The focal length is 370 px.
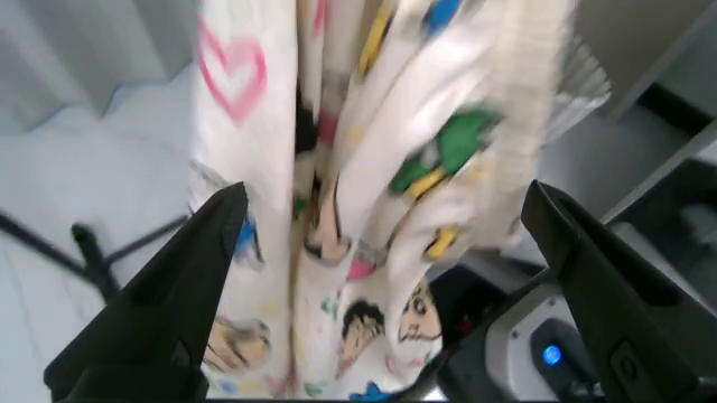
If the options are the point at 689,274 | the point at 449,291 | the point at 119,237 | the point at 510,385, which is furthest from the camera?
the point at 119,237

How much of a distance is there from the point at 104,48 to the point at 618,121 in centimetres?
173.7

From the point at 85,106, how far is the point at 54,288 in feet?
1.899

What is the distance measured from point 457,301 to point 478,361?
35.2cm

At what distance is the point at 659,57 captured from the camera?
113.9cm

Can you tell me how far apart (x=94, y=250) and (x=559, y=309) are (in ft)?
3.153

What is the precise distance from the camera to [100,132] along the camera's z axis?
107.3 centimetres

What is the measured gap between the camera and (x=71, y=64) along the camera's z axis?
983mm

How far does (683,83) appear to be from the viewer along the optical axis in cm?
125.8

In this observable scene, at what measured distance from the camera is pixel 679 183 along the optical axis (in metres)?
0.468

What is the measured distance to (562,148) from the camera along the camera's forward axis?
1.219m

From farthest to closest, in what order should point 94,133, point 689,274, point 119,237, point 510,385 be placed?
point 94,133, point 119,237, point 689,274, point 510,385

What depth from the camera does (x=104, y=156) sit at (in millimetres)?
1033

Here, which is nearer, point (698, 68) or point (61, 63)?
point (61, 63)

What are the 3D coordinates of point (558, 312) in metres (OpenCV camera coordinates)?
(0.206, 0.111, 0.366)

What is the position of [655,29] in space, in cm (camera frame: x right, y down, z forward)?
(93.2, -54.2, 111.6)

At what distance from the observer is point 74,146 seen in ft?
3.413

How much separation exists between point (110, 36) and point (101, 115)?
0.769 feet

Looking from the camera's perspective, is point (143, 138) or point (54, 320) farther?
point (143, 138)

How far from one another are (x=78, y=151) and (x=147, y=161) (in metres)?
0.198

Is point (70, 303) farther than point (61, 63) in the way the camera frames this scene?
No

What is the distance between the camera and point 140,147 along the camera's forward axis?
106.0 cm

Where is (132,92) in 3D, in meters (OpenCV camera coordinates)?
(-0.720, -0.360, 1.164)
